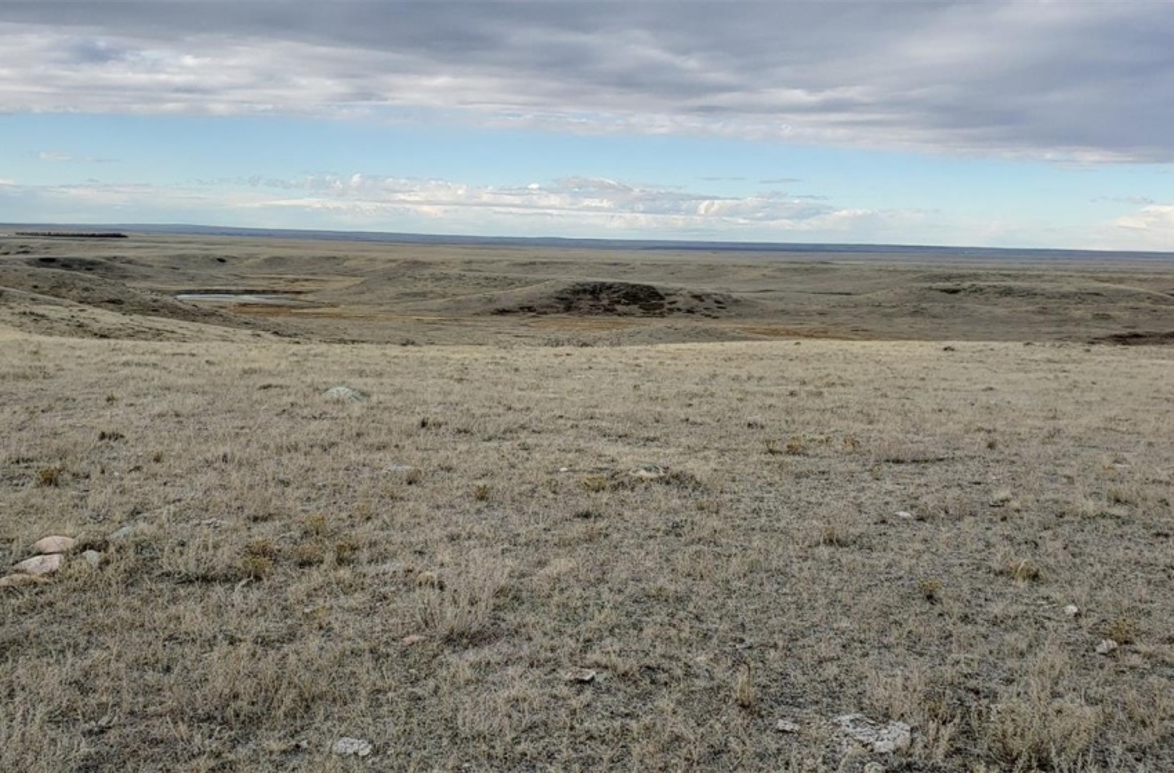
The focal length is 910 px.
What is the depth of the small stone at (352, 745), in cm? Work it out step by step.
Edge pixels: (332, 744), (372, 750)
Real size ≈ 23.2 cm
Size in pixels = √((372 - 332)² + (750 - 744)²) = 40 px
Distance from the camera = focal length · real size / size in pixels = 910 · 23.2 / 40 = 527.8 cm
